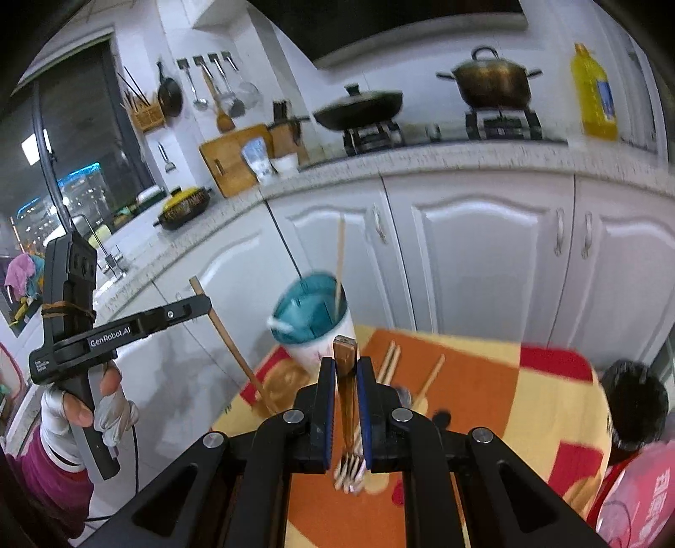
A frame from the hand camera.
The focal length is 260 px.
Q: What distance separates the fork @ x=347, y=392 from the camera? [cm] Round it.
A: 12 cm
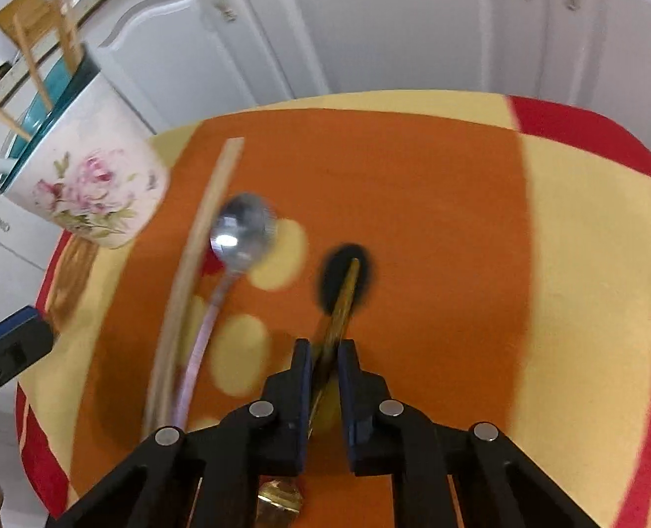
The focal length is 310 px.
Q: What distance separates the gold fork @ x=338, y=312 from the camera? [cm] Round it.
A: 13 cm
